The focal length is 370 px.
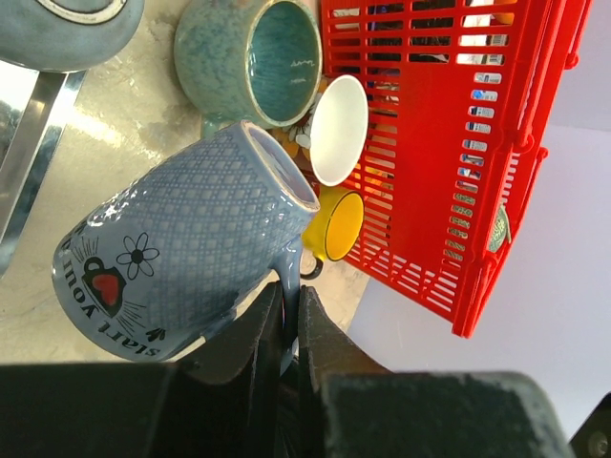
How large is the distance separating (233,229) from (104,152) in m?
0.206

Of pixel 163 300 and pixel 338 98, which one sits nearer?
pixel 163 300

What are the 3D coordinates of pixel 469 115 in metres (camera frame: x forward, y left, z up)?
(0.356, -0.152, 0.112)

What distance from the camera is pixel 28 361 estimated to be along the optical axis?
0.275 m

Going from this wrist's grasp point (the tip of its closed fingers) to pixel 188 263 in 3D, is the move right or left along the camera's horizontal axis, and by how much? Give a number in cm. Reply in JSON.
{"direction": "left", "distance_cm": 3.3}

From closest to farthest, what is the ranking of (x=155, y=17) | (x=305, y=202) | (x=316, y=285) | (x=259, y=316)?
(x=259, y=316) < (x=305, y=202) < (x=155, y=17) < (x=316, y=285)

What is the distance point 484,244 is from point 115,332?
14.93 inches

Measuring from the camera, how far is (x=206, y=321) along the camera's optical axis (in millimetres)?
134

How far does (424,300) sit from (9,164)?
48.2 cm

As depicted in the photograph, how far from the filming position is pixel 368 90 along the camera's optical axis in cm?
41.9

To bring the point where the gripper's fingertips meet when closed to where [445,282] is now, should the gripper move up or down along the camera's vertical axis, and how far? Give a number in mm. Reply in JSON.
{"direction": "down", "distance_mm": 43}

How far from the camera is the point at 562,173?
76.5cm

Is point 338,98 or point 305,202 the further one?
point 338,98

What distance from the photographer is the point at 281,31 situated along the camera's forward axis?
321 mm

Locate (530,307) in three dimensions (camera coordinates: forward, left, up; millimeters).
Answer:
(722, -428, -148)

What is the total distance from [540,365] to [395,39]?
2.114ft

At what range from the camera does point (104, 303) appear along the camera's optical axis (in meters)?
0.124

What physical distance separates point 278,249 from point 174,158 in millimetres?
49

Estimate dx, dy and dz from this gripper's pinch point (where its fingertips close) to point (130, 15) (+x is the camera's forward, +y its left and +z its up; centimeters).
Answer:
(3.5, 8.2, 13.2)

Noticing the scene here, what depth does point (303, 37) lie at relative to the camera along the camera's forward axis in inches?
12.17

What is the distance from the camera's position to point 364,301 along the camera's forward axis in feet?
2.807

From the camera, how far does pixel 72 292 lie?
0.126 metres

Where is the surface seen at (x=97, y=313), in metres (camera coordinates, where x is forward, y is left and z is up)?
(0.125, 0.073, -0.028)

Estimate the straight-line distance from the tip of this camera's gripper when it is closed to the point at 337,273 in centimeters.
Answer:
53.2

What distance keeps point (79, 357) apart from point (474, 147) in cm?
41.4

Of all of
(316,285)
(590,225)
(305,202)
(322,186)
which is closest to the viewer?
(305,202)

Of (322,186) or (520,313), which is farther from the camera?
(520,313)
